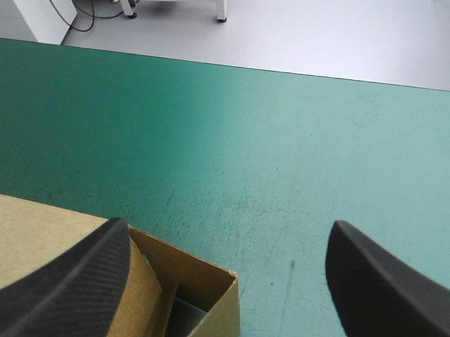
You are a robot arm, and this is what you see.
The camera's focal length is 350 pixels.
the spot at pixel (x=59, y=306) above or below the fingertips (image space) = Below
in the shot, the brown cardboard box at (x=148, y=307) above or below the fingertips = Below
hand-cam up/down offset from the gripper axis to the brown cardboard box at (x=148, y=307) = Down: 243 millimetres
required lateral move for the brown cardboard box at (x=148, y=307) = Left
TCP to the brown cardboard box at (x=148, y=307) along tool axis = 217 millimetres
